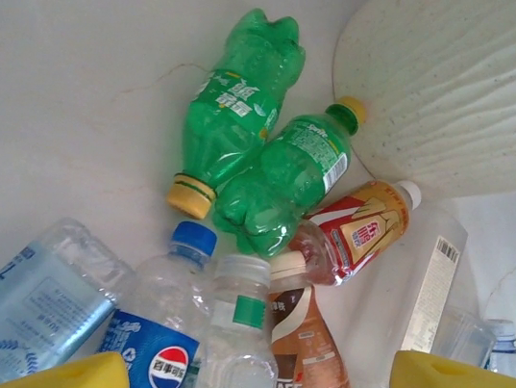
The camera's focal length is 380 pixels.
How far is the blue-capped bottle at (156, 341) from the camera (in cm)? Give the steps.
Real span ≈ 5.3 cm
Endpoints: (109, 325), (194, 355)
Span in pixels = √((194 − 109)² + (355 − 325)²) = 90 px
Distance from the camera = focal length × real span ÷ span in pixels = 380 × 5.3 ÷ 90 = 22.4 cm
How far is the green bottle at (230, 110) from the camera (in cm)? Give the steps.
Real span ≈ 5.5 cm
Endpoints: (197, 93), (269, 131)
Span in pixels = √((269 − 197)² + (131 − 93)²) = 81 px
Distance from the camera = focal length × real span ÷ span in pixels = 380 × 5.5 ÷ 81 = 25.8 cm
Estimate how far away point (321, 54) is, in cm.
36.4
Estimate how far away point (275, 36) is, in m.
0.27
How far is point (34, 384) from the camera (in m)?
0.07
